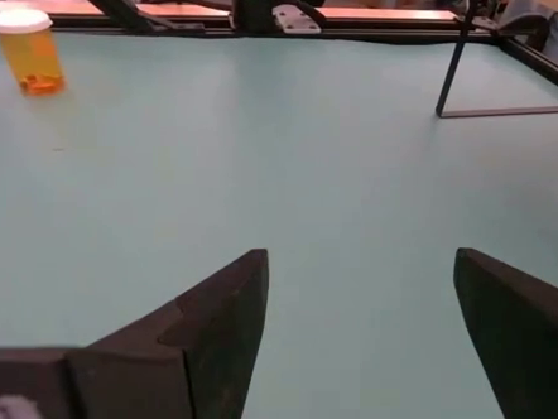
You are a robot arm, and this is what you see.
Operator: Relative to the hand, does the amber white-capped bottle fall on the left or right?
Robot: Left
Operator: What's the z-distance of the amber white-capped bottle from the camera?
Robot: 35.9 cm
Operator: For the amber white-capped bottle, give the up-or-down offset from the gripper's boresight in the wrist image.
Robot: 4.9 cm up
